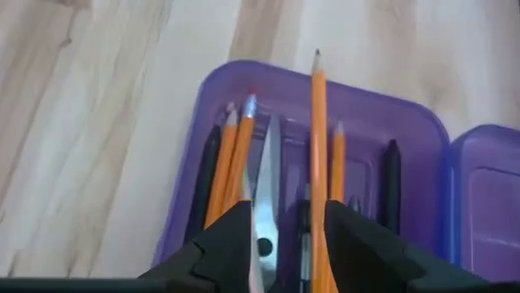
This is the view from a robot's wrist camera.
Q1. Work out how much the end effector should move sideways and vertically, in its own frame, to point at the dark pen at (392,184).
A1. The alignment correction needed for the dark pen at (392,184) in the gripper's frame is 7.0 cm right and 2.9 cm down.

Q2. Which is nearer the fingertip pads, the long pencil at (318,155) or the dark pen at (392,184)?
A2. Of the dark pen at (392,184) and the long pencil at (318,155), the fingertips are closer to the long pencil.

